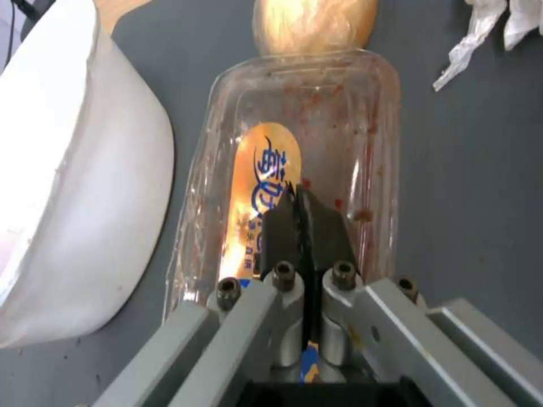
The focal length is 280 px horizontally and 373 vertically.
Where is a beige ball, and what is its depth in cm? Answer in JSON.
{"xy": [287, 26], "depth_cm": 16.5}
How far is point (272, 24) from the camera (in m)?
0.172
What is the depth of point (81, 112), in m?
0.158
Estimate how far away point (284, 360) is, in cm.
8.9
